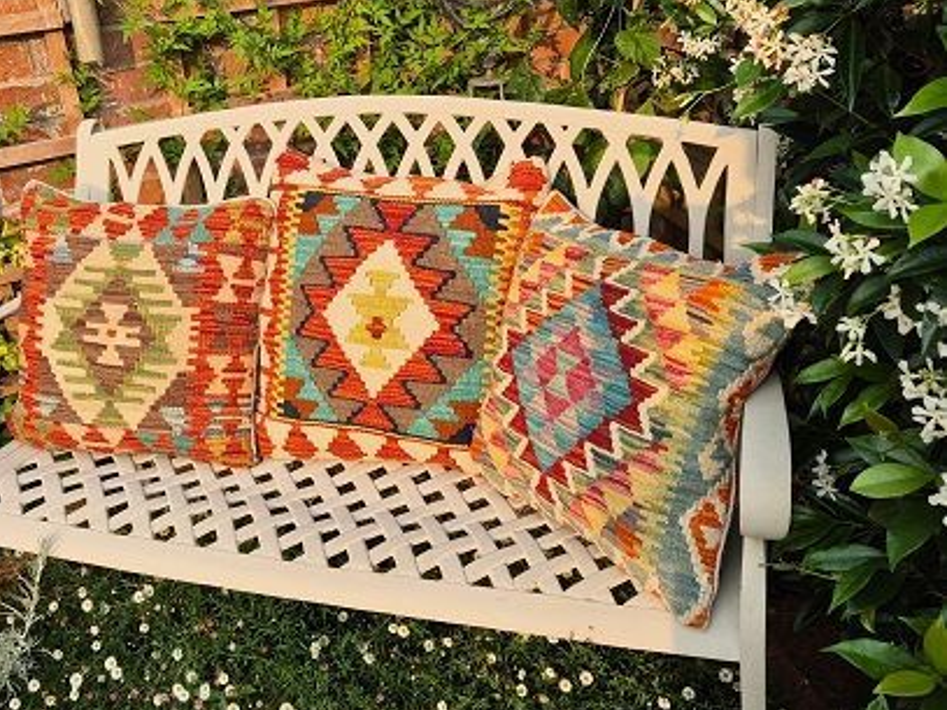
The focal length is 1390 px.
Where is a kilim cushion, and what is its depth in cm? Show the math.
Pixel: (627, 394)
Edges: (557, 194), (678, 618)
Span in the image = √((678 - 557)² + (618 - 194)²) = 441 px
Physical span ≈ 54.1 cm
Distance = focal length × physical span / span in the image = 1390 × 54.1 / 441 = 170.5 cm
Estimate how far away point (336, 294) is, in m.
1.91
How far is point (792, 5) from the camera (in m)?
1.61
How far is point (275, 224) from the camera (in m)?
1.96
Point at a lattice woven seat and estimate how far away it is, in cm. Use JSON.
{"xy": [305, 534], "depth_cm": 179.9}
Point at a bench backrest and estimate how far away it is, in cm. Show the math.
Pixel: (454, 152)
Edges: (84, 138), (769, 173)
Span in the image = √((769 - 84)² + (173 - 138)²) = 686 px
Physical span ≈ 102.3 cm
Distance = focal length × physical span / span in the image = 1390 × 102.3 / 686 = 207.3 cm
